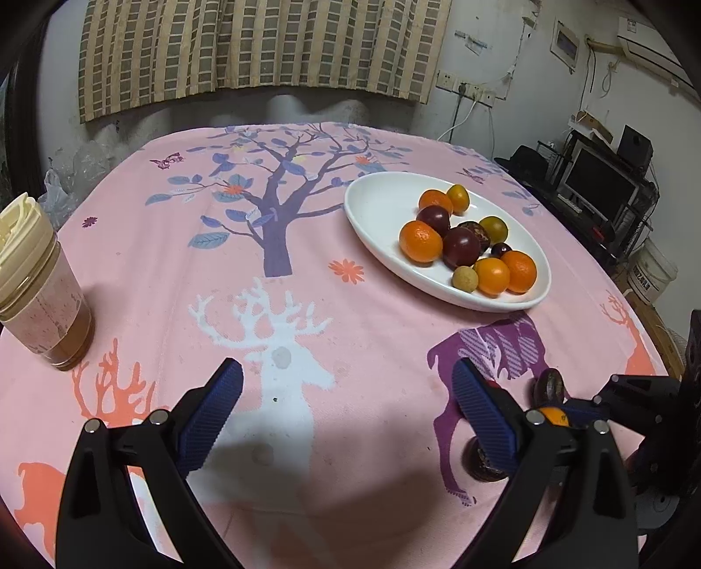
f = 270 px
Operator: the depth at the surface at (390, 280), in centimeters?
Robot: The surface at (390, 280) is at a depth of 23.9 cm.
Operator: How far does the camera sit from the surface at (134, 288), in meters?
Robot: The distance from the camera to the surface at (134, 288) is 0.183 m.
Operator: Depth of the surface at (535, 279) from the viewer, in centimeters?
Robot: The surface at (535, 279) lies at roughly 23.3 cm from the camera.
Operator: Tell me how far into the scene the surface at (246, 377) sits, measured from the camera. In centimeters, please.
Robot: The distance from the camera to the surface at (246, 377) is 15.8 cm.
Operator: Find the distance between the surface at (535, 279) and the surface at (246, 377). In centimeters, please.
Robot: The actual distance between the surface at (535, 279) and the surface at (246, 377) is close to 28.0 cm.
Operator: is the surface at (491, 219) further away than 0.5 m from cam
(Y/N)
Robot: N
